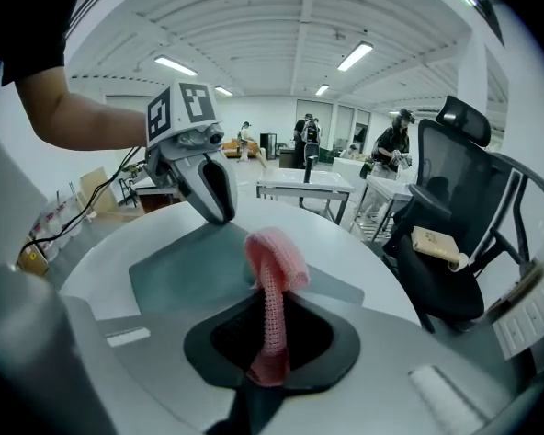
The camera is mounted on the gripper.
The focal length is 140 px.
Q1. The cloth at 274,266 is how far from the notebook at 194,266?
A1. 9.8 cm

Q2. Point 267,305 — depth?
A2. 8.4 cm

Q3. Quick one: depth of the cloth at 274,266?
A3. 9.6 cm

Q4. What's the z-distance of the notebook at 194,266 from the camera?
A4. 13.7 cm

